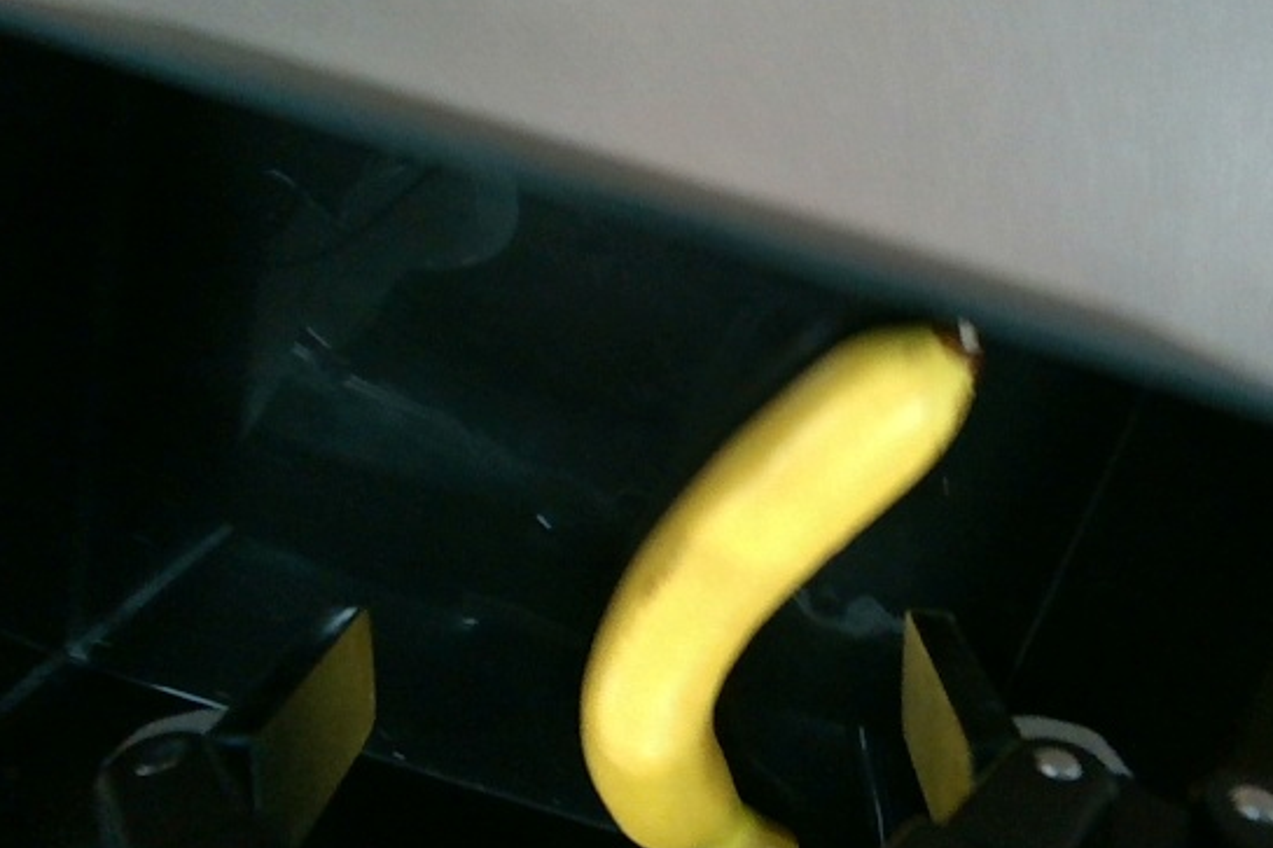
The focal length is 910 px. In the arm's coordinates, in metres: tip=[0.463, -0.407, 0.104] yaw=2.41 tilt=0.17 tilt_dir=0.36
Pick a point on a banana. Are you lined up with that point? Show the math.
Banana: at (760, 519)
Going straight down, the gripper lands at: (687, 440)
Error right in the picture ≈ 0.022 m
Error up in the picture ≈ -0.005 m
Picture right, in the arm's axes = (cos(yaw), sin(yaw)) = (cos(2.41), sin(2.41)) = (-0.744, 0.668)
Picture up, in the arm's axes = (-sin(yaw), cos(yaw)) = (-0.668, -0.744)
Move = error right * picture right + error up * picture up = 0.022 * (-0.744, 0.668) + (-0.005) * (-0.668, -0.744) = (-0.013, 0.018) m
Goal = tip + move = (0.463, -0.407) + (-0.013, 0.018) = (0.450, -0.389) m
Distance to move = sqrt((-0.013)^2 + 0.018^2) = 0.022 m
Lined up (within 0.02 m)? 0.022 >= 0.02, so no
